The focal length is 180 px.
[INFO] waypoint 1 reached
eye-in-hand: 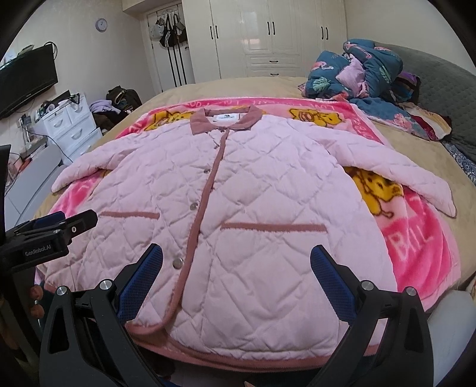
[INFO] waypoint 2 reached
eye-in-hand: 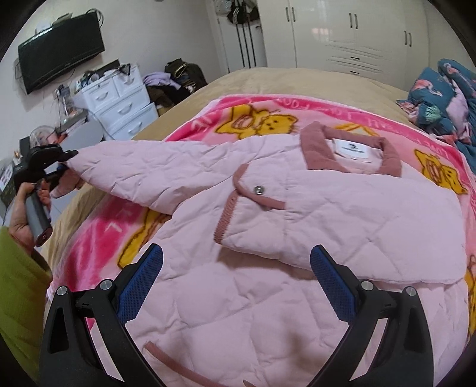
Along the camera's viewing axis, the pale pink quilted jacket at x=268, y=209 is 22.3 cm out.
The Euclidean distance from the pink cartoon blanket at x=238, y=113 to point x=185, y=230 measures 40.9 cm.
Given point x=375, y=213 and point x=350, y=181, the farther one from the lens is point x=350, y=181.
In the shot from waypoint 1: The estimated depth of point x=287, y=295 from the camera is 16.4 cm.
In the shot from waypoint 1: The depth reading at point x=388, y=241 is 20.1 cm.
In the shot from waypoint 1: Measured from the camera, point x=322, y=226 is 22.4 cm away.
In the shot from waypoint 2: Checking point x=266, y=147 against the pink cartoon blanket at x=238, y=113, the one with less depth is point x=266, y=147.
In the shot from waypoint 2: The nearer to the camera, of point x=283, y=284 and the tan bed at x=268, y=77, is point x=283, y=284.
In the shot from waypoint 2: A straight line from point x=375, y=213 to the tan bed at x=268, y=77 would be 109.4 cm long.
